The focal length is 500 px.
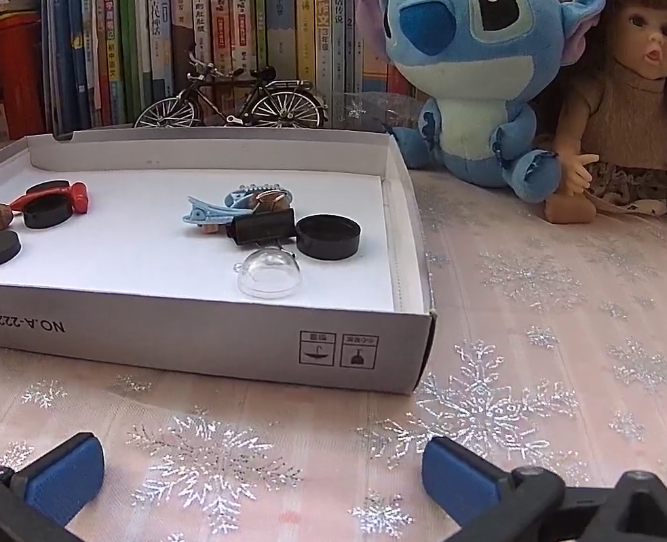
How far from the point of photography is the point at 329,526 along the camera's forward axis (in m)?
0.13

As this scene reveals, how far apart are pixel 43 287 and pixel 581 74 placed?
396 mm

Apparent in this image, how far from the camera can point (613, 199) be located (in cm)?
36.8

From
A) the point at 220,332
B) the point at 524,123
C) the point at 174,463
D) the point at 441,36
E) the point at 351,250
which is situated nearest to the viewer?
the point at 174,463

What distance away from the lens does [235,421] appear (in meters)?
0.16

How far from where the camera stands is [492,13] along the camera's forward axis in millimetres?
293

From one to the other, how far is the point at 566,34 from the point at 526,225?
0.14m

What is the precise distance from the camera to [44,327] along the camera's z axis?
171 millimetres

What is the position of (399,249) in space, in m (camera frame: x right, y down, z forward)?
(0.033, -0.011, 0.250)

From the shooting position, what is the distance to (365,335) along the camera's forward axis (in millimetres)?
166

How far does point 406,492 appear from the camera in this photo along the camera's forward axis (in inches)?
5.73

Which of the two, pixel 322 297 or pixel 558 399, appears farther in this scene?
pixel 322 297

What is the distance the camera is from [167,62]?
454 millimetres

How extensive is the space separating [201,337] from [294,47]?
15.70 inches

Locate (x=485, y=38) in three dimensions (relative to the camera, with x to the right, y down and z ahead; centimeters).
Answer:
(10.4, -15.5, 30.2)

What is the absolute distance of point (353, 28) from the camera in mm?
450

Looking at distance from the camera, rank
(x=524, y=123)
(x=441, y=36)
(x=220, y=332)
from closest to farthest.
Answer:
(x=220, y=332) → (x=441, y=36) → (x=524, y=123)

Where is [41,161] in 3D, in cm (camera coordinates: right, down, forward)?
(-24.2, -9.8, 36.9)

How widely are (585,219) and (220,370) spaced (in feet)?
0.96

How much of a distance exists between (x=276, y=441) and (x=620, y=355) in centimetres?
16.7

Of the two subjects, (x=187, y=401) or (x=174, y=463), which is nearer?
(x=174, y=463)

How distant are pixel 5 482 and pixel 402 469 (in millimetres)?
118

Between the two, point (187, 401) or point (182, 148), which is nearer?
point (187, 401)
